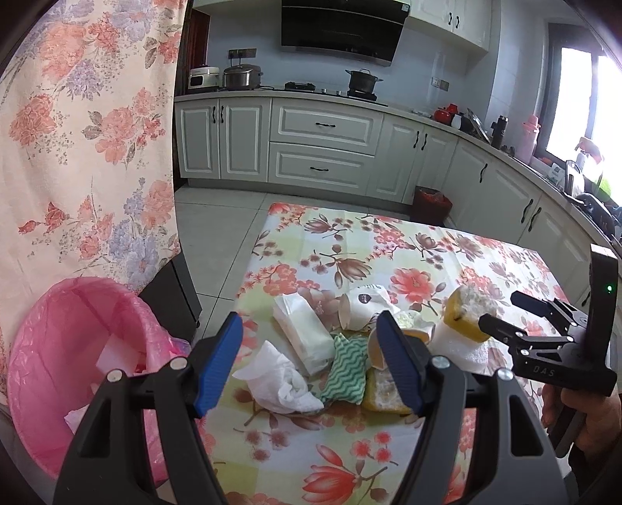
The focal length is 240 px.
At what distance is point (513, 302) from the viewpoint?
8.39 inches

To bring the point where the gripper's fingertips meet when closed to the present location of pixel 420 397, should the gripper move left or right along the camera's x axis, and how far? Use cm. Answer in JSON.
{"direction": "right", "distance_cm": 3.7}

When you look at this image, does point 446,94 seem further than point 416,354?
Yes

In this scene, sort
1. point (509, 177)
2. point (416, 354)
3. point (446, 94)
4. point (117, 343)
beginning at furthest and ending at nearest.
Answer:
point (446, 94)
point (509, 177)
point (117, 343)
point (416, 354)

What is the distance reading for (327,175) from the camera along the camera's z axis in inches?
65.28

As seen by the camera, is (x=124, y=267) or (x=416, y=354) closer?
(x=416, y=354)

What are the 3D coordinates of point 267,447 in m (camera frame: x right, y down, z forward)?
(-0.040, 0.179, 0.169)

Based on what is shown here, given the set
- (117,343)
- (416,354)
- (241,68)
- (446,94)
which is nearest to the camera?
(416,354)

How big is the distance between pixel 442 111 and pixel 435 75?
532mm

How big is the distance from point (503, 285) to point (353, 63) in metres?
1.997

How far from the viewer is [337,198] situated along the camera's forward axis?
1792mm

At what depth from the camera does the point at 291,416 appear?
19.7cm

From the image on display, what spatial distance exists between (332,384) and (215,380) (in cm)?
15.7

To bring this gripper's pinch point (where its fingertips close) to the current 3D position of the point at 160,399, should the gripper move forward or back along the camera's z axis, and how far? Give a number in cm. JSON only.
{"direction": "back", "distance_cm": 7.7}

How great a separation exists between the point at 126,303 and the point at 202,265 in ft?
3.463

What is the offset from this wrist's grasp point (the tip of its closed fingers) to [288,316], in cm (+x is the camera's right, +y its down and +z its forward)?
(-2.3, 3.2, 12.7)

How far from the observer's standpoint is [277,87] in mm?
1550

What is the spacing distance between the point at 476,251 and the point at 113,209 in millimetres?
768

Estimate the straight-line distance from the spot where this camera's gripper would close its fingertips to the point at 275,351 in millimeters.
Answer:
94

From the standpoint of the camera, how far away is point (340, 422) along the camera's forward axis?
7.69 inches

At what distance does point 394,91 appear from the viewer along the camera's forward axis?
1.601m

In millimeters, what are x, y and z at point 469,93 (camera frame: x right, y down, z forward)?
(1393, -1423, 1377)

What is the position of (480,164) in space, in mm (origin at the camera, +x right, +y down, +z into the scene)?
(1051, -563, 1118)

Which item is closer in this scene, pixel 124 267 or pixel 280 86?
pixel 124 267

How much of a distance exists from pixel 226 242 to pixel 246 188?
0.643 meters

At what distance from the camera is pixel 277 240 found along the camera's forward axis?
1.299 ft

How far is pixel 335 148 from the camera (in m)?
1.526
